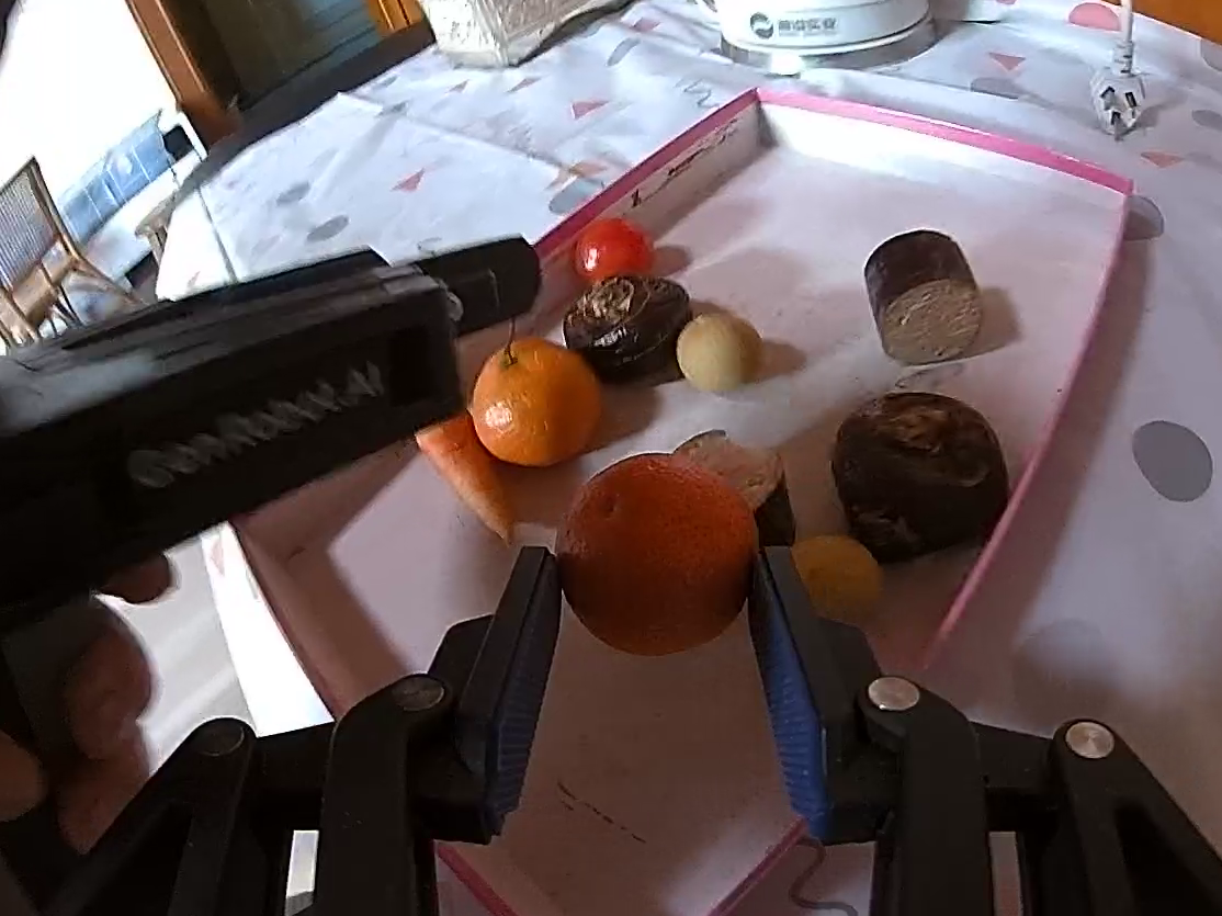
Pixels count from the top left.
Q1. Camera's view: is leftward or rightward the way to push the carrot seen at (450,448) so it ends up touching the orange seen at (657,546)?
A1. rightward

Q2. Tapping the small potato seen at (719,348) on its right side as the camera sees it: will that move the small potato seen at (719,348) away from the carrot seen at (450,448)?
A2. no

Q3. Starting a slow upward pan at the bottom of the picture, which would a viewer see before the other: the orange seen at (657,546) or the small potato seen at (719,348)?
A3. the orange

